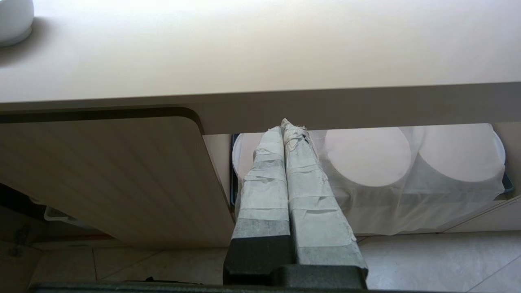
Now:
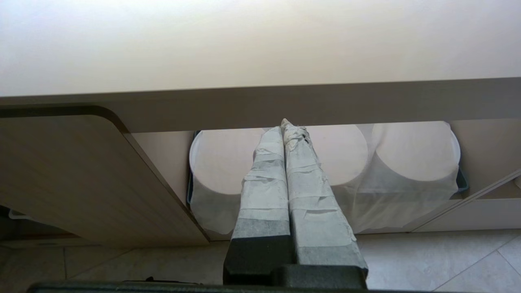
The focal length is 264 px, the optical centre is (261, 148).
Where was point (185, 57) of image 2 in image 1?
[276, 58]
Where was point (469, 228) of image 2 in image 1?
[501, 228]
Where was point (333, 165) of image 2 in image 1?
[377, 166]
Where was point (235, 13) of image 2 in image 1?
[316, 13]
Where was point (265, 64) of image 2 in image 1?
[359, 64]
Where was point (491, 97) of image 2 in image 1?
out of view
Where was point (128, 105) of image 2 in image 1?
[216, 106]
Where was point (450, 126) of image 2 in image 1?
[493, 128]
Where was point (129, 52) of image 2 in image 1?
[218, 52]
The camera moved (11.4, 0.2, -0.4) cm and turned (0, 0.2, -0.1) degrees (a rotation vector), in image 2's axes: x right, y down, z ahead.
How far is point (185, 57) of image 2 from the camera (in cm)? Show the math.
Match in image 1: (276, 58)
Lens distortion: small
Without the rotation = (276, 58) rotated by (0, -0.2, 0.1) degrees = (275, 58)
Shift in x = 275 - 185 = 90 px
Pixels from centre = 275 - 261 = 14 px
Depth = (focal length · move right - pixels from centre · move ahead) / shift = (264 · 11.4 - 14 · (-0.4)) / 90 = (3009.6 - (-5.6)) / 90 = 3015.2 / 90 = 33.5 cm
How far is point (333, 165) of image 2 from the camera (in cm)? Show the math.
Match in image 1: (377, 166)
Lens distortion: small
Without the rotation = (377, 166) rotated by (0, -0.2, 0.1) degrees = (376, 166)
Shift in x = 376 - 333 = 43 px
Pixels from centre = 376 - 261 = 115 px
Depth = (focal length · move right - pixels from centre · move ahead) / shift = (264 · 11.4 - 115 · (-0.4)) / 43 = (3009.6 - (-46)) / 43 = 3055.6 / 43 = 71.1 cm
